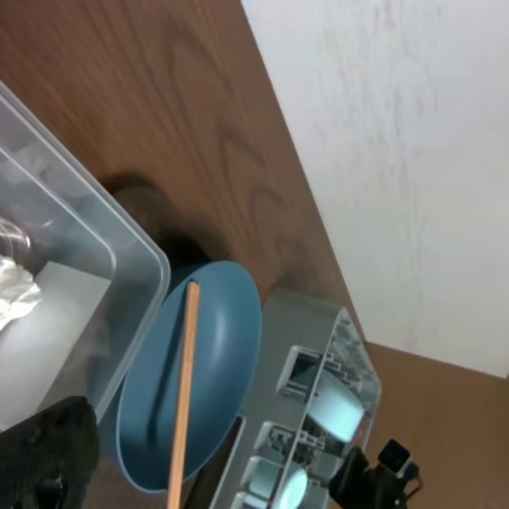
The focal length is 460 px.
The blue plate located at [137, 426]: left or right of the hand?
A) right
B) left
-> B
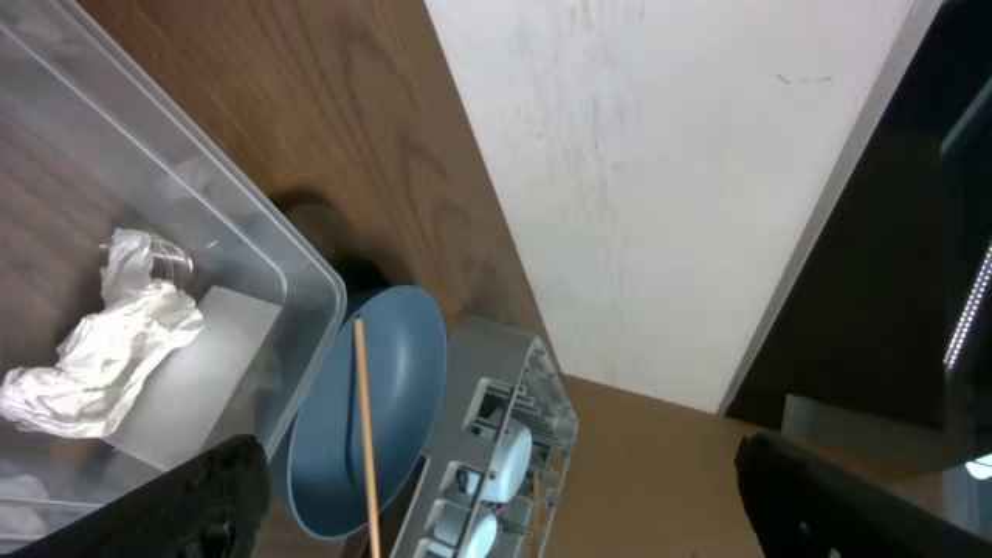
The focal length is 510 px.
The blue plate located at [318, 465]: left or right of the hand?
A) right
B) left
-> B
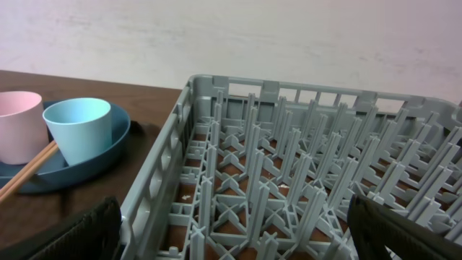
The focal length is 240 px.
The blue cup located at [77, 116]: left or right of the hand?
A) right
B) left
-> B
